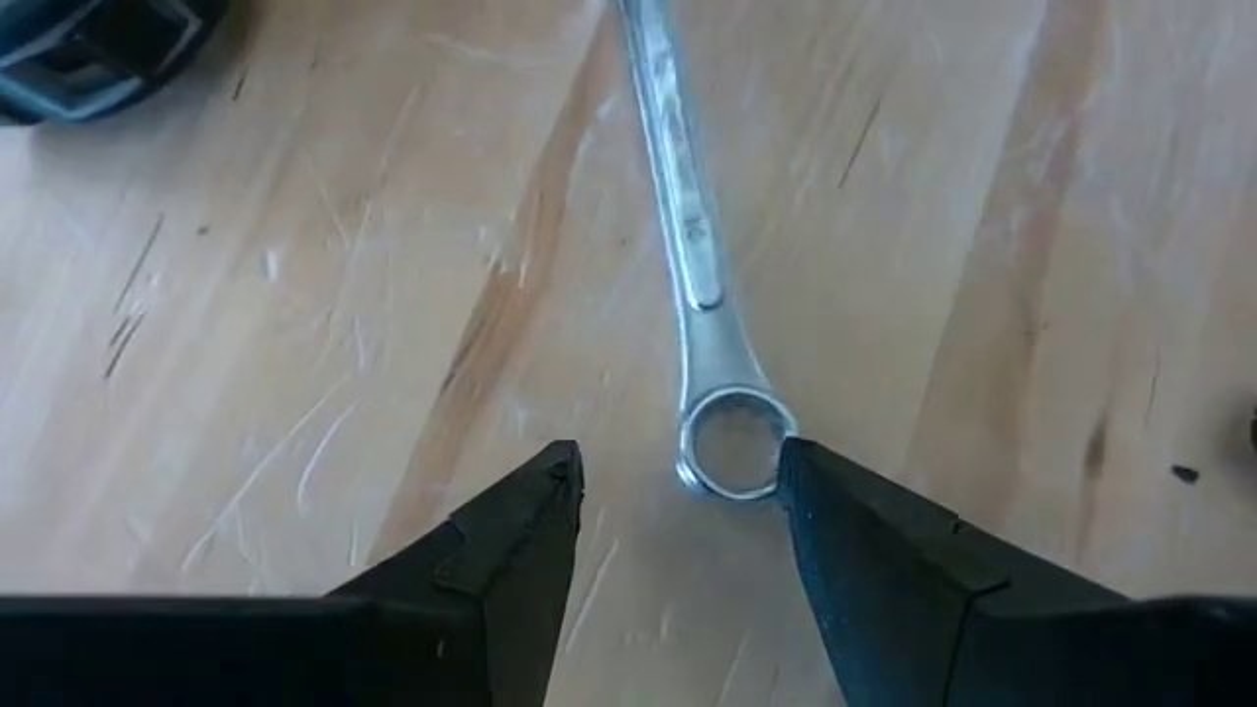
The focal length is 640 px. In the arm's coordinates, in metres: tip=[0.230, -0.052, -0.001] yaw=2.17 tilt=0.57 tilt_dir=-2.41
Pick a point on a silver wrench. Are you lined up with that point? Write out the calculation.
Silver wrench: pixel (727, 391)
Spot straight below the gripper: (691, 471)
Error right in the picture ≈ 0.007 m
Error up in the picture ≈ 0.014 m
Picture right, in the arm's axes = (cos(yaw), sin(yaw)) = (cos(2.17), sin(2.17)) = (-0.564, 0.826)
Picture up, in the arm's axes = (-sin(yaw), cos(yaw)) = (-0.826, -0.564)
Move = error right × picture right + error up × picture up = 0.007 × (-0.564, 0.826) + 0.014 × (-0.826, -0.564) = (-0.016, -0.002) m
New position = tip + move = (0.230, -0.052) + (-0.016, -0.002) = (0.214, -0.054) m
Length of the move = √((-0.016)² + (-0.002)²) = 0.016 m
Lined up (within 0.02 m)? 0.016 < 0.02, so yes
